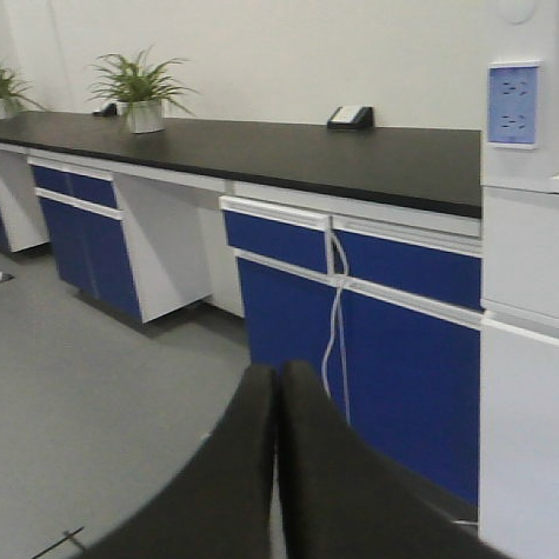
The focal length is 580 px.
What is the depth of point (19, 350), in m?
2.362
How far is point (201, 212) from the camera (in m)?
2.356
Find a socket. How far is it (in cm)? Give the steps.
Position in the image: (513, 82)
Endpoints: (513, 64), (513, 146)
Apparent size = 146 - 64 = 82 px
Actual size: about 10.8 cm
Distance = focal length * actual size / apparent size = 580 * 10.8 / 82 = 76.4 cm
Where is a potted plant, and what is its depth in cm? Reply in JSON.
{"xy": [139, 85], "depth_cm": 233.8}
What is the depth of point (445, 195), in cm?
109.9
